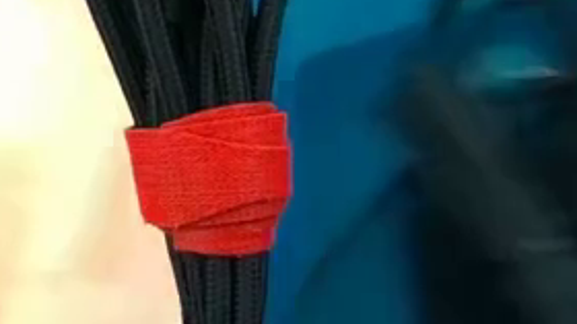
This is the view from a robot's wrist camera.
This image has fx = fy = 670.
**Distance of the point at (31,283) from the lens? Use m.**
Estimated at 0.256 m.

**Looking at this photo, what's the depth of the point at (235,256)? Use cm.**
It's about 8.8 cm away.

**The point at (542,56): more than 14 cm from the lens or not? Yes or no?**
yes

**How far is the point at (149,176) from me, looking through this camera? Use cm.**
About 8.6 cm from the camera.

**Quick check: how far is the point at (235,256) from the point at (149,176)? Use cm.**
I get 1.6 cm.

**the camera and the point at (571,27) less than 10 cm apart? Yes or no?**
no

